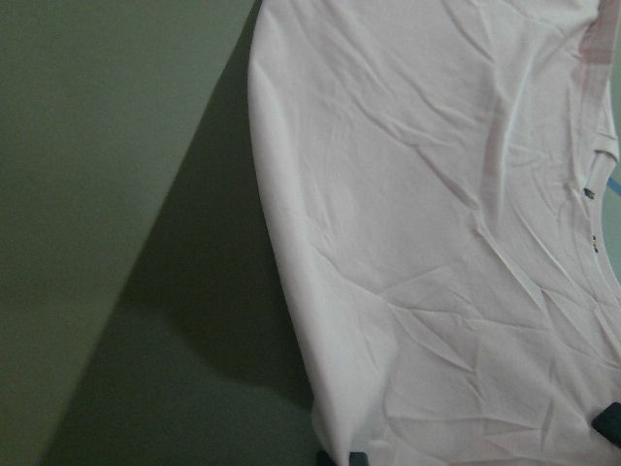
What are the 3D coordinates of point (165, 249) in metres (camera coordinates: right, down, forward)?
(-0.080, 0.008, 0.250)

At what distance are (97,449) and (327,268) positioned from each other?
0.154 metres

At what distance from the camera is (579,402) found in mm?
322

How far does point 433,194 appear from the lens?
316mm

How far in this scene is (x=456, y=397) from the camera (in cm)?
28.6

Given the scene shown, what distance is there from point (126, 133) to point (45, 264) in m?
0.079

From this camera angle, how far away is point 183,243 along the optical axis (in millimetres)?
254

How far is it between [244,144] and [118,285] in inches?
4.25

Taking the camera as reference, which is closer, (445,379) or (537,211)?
(445,379)

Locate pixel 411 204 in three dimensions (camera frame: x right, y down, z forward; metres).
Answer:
(0.069, -0.021, 0.307)

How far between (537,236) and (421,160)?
119mm

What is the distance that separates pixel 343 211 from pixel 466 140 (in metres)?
0.120

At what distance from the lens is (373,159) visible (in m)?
0.299

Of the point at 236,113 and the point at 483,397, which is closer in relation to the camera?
the point at 236,113

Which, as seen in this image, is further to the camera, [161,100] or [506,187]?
[506,187]

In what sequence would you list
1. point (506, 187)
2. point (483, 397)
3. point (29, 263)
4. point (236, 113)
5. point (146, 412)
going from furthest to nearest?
point (506, 187) → point (483, 397) → point (236, 113) → point (146, 412) → point (29, 263)

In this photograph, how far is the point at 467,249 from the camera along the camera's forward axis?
320 millimetres

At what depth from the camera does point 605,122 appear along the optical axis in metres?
0.421

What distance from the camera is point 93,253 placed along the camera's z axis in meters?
0.233

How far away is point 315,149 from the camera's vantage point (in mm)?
281

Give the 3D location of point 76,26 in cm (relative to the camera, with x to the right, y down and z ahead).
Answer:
(-12.3, -11.0, 23.6)

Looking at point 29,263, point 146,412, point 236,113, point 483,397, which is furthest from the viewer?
point 483,397

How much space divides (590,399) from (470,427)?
112 millimetres
